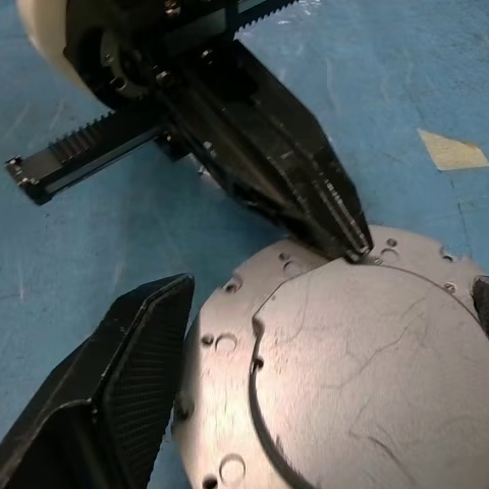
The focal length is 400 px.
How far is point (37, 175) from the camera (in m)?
0.111
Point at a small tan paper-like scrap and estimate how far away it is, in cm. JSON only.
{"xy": [449, 153], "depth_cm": 18.6}
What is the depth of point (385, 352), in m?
0.083
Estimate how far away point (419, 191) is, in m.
0.174
